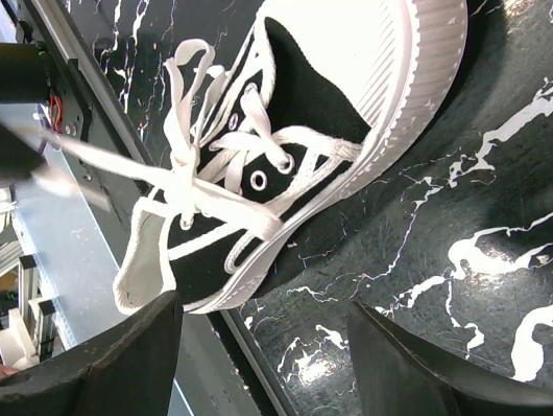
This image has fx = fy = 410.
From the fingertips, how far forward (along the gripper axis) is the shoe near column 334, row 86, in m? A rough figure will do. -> 0.07 m along the approach axis.
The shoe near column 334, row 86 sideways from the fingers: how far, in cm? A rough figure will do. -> 3 cm to the right, more or less.
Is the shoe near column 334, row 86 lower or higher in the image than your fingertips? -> In the image, the shoe near column 334, row 86 appears higher than the fingertips.
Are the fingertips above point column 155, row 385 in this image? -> Yes.
